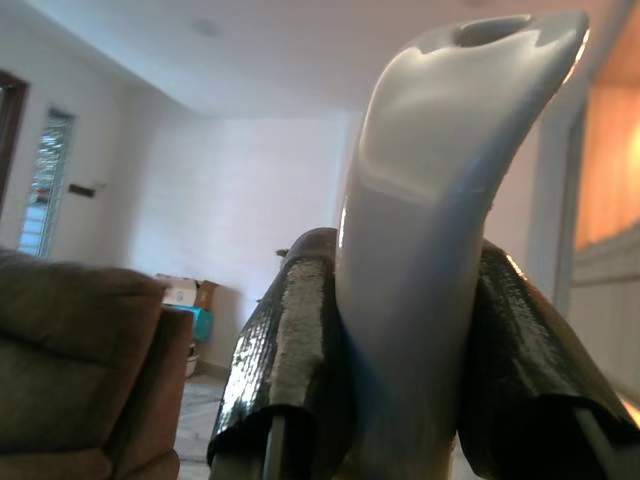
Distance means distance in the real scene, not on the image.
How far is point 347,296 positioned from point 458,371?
2.1cm

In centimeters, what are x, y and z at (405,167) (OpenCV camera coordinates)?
(1.3, -1.0, 6.1)

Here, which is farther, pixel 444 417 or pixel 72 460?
pixel 72 460

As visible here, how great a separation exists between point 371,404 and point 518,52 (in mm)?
59

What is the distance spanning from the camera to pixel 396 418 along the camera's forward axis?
0.062 metres

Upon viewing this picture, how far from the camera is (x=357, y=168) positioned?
2.50 inches

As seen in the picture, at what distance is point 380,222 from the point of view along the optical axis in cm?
5.8

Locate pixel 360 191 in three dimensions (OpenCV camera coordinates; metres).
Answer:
(0.006, -0.006, 0.061)

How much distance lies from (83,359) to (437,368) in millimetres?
1033

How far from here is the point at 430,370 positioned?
6.0cm

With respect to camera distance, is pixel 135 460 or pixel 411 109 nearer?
pixel 411 109

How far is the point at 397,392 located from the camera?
0.200 ft

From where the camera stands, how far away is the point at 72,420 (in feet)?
2.797

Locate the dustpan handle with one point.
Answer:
(440, 200)

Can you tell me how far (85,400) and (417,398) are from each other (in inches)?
39.83

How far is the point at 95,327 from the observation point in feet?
2.980

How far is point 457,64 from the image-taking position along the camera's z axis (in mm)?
64

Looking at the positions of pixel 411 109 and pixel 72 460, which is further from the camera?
pixel 72 460
